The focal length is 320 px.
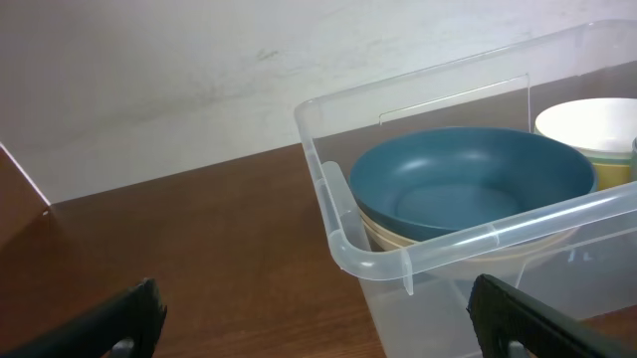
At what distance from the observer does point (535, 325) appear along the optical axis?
0.223ft

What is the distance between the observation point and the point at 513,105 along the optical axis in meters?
0.411

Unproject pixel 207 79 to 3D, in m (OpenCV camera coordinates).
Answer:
(-0.195, -0.175, 0.560)

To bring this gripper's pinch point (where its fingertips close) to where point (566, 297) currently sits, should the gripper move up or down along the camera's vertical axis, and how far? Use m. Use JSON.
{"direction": "down", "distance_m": 0.046}

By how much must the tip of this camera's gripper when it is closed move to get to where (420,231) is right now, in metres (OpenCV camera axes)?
(0.075, 0.004, 0.141)

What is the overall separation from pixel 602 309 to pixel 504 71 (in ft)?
0.903

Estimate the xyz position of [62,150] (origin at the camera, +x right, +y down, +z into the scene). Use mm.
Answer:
(-488, -55, 606)

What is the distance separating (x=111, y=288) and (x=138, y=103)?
335mm

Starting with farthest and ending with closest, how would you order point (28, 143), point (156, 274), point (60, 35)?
point (28, 143) > point (60, 35) > point (156, 274)

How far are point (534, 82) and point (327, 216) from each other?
0.368 meters

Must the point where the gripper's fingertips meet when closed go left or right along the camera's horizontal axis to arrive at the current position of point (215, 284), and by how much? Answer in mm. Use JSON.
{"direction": "left", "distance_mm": 112}

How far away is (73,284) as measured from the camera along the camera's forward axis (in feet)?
1.339

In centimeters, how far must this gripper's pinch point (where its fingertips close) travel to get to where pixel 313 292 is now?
22.8

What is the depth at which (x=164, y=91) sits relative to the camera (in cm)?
56.6

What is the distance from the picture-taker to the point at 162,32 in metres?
0.524

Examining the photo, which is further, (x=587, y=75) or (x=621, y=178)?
(x=587, y=75)

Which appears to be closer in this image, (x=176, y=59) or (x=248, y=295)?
(x=248, y=295)

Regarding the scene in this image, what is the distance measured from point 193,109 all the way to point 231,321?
1.340ft

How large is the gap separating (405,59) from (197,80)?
36.4 centimetres

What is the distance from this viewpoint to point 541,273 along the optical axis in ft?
0.638

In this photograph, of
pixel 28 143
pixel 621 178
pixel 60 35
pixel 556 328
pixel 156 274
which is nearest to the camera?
pixel 556 328

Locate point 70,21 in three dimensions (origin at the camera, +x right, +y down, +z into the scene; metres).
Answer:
(-0.400, -0.254, 0.512)

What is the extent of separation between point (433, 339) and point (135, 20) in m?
0.602

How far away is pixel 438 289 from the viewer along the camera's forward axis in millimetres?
190

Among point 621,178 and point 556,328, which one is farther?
point 621,178

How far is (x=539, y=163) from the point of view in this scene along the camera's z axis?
312mm

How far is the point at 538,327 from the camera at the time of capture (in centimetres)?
6.7
